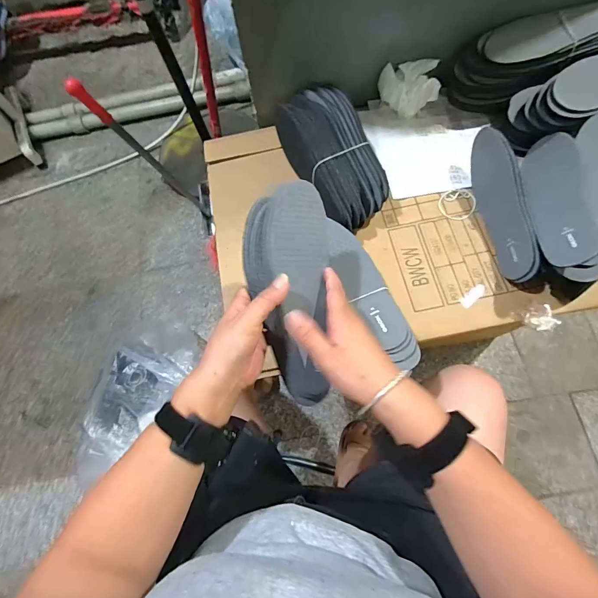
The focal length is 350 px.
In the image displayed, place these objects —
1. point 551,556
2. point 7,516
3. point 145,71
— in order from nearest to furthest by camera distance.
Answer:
point 551,556
point 7,516
point 145,71

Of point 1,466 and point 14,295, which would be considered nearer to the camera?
point 1,466

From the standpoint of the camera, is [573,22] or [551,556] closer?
[551,556]

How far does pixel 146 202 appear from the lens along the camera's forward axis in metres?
1.299

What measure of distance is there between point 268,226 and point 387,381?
187 millimetres

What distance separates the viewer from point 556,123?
19.24 inches

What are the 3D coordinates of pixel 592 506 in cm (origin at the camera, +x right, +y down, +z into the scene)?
(76.9, 54.3, 93.4)

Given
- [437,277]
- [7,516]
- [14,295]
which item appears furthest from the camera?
[14,295]

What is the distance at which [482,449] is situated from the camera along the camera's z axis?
0.287 m

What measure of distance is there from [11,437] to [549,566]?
1.377 metres

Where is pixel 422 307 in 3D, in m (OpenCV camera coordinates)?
(0.177, 0.012, 0.501)

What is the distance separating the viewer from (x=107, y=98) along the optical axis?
4.661 ft

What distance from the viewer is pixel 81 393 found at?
43.07 inches

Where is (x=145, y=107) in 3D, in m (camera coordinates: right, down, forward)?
(-0.635, -0.791, 1.405)

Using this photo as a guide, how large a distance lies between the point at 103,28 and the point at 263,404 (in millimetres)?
1778

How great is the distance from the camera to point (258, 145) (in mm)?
644

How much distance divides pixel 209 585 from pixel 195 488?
0.099m

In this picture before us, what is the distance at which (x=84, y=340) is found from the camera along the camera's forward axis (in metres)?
1.125

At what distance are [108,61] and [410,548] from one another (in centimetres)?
198.5

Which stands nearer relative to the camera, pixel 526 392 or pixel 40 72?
pixel 526 392

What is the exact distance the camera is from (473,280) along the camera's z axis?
50.8 centimetres

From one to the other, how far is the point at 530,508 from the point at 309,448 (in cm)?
79.9

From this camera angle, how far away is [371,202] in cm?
50.3
